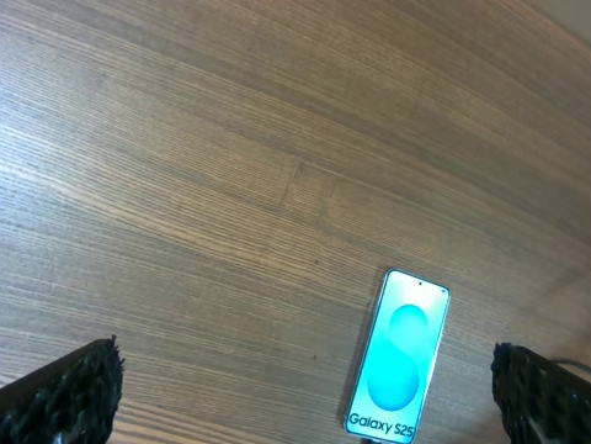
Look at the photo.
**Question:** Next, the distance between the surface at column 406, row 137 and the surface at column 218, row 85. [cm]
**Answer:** Approximately 18.1 centimetres.

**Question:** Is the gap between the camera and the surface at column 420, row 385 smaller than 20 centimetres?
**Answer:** No

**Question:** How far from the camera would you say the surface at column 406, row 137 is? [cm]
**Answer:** The surface at column 406, row 137 sits about 38.3 centimetres away.

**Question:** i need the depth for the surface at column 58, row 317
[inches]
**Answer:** About 11.4 inches from the camera.

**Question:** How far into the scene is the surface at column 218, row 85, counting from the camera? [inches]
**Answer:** 13.3 inches or so.

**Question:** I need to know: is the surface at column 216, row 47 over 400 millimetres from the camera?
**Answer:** No

